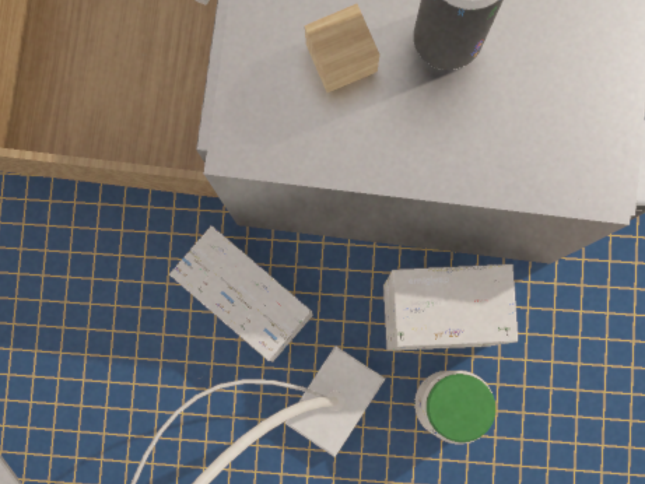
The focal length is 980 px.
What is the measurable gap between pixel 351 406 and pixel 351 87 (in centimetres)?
34.3

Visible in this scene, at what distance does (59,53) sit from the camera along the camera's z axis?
1.015m

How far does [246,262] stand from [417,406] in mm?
215

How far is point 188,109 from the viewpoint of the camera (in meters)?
1.005

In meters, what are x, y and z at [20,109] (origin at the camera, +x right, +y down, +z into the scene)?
(-0.315, -0.138, 1.008)

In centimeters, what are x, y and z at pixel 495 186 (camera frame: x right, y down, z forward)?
(13.0, -4.1, 74.1)

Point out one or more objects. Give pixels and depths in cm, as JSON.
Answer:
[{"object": "block", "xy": [342, 48], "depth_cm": 71.3}, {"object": "box", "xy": [241, 294], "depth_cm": 92.3}]

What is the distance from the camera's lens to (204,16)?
1.018 m

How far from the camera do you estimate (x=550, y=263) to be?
99.7 cm

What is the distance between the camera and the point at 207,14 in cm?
101.8

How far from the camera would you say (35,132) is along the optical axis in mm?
1004

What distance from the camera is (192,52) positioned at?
3.324 feet

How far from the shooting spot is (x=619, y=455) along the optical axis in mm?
972

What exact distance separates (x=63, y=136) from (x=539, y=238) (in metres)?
0.491
